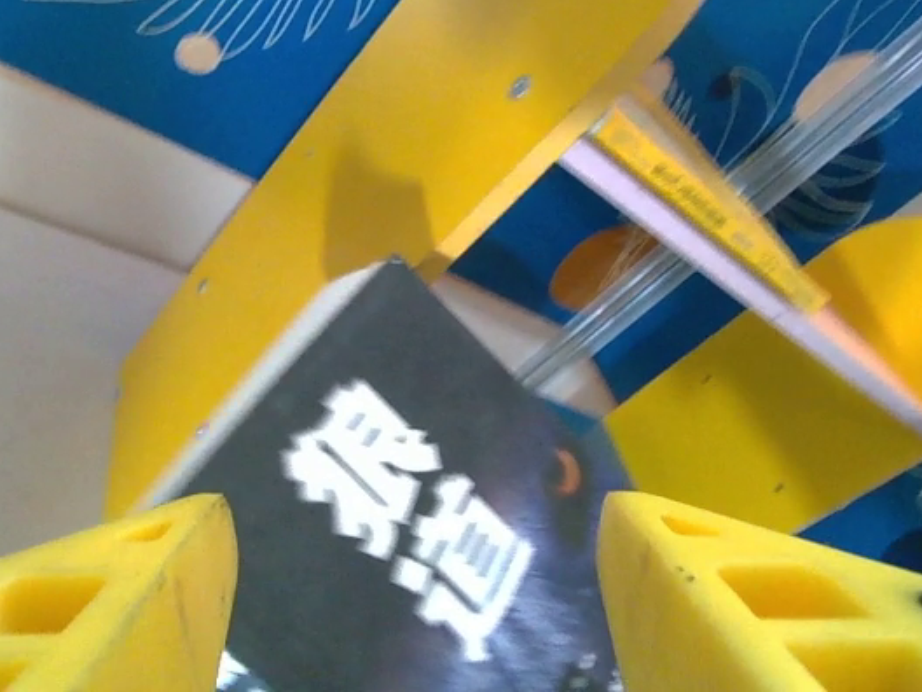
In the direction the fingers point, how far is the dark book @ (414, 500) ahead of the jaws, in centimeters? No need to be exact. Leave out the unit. 10
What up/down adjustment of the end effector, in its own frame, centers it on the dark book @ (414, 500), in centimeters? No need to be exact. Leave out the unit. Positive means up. -9
